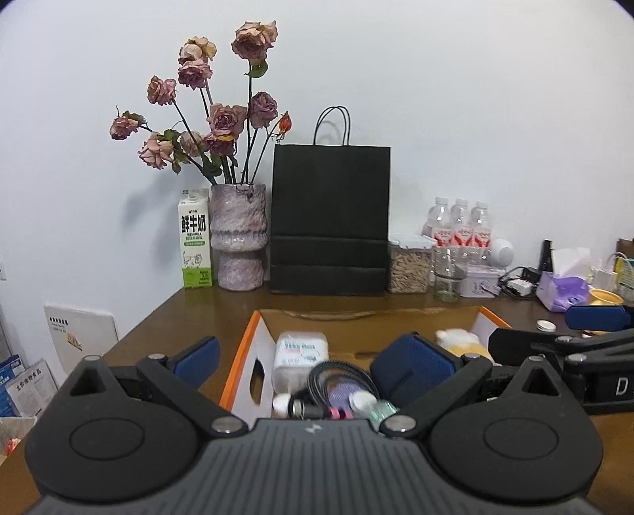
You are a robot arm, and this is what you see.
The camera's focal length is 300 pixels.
What distance separates the white wipes pack from the camera in meters? A rough figure will do. -> About 0.33 meters
Which one's further back, the yellow plush toy or the black paper bag? -> The black paper bag
Width of the black paper bag please. (in meters) A rough figure will do. -> About 0.25 meters
hey which is further back, the milk carton or the cardboard box -> The milk carton
What's the straight distance from the milk carton at pixel (195, 244) over to the cardboard box at pixel (253, 348) in meters? A rough figure will do. -> About 0.43 meters
